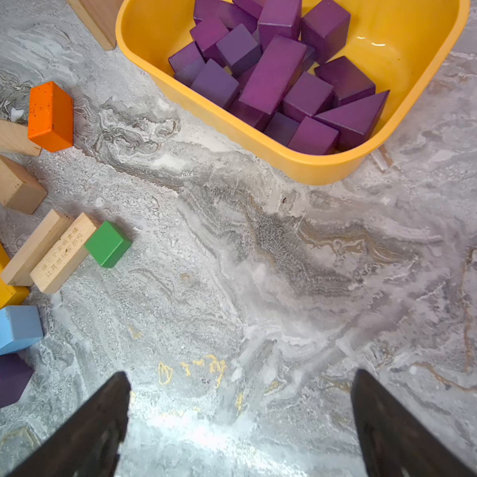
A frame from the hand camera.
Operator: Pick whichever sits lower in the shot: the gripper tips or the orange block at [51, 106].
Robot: The gripper tips.
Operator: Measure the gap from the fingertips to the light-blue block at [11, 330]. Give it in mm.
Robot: Approx. 234mm.
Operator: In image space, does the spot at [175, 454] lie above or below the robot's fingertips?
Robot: Below.
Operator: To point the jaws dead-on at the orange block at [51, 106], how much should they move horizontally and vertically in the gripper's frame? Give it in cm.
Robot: Left: 19.4cm, up: 7.4cm.
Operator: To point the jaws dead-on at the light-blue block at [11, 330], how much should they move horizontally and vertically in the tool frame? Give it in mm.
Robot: Left: 192mm, down: 82mm.
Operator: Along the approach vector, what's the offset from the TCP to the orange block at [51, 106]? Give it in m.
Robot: Approx. 0.239m.
